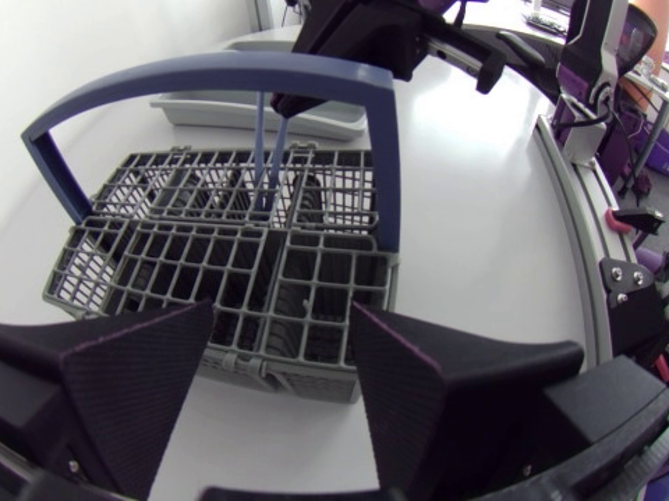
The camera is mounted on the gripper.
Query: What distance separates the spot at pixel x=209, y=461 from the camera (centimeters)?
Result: 19.3 cm
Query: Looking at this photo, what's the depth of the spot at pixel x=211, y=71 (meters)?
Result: 0.087 m
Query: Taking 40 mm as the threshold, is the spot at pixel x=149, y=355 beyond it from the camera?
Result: yes
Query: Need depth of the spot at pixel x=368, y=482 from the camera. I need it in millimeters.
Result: 187 mm
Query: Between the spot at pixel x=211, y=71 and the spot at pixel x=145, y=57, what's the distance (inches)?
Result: 33.2 in
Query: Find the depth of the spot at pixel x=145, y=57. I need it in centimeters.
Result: 62.2 cm
